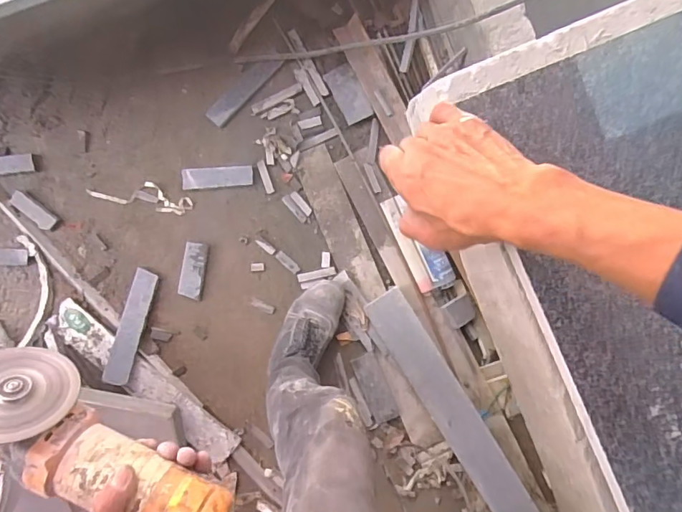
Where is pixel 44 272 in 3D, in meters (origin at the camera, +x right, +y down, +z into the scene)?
(-0.740, 0.042, 1.190)

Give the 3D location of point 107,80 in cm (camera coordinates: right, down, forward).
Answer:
(-57.2, -42.8, 116.9)

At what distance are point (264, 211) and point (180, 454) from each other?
82.9 centimetres

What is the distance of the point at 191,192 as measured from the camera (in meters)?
1.209

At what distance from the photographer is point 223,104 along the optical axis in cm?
119.0

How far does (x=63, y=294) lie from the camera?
47.25 inches

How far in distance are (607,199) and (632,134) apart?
6.53 inches

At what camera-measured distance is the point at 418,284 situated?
1222 mm

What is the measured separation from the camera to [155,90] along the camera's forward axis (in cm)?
118.5

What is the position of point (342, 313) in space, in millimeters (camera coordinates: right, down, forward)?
(4, 141, 1199)

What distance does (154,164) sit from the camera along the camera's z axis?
119.8cm

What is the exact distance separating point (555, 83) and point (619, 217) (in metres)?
0.178

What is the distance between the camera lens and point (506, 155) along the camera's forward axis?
0.373 m

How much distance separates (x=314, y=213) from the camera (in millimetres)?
1221

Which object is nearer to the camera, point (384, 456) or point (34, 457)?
point (34, 457)

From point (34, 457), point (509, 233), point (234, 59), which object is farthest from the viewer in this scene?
point (234, 59)

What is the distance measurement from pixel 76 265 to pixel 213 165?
1.392ft

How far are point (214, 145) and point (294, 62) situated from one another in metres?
0.286

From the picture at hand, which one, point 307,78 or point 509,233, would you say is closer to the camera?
point 509,233

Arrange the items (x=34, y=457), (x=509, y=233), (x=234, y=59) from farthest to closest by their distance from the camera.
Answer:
1. (x=234, y=59)
2. (x=34, y=457)
3. (x=509, y=233)

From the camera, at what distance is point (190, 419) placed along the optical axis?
47.29 inches

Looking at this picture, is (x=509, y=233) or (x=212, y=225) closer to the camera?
(x=509, y=233)

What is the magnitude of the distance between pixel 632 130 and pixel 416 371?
0.866m
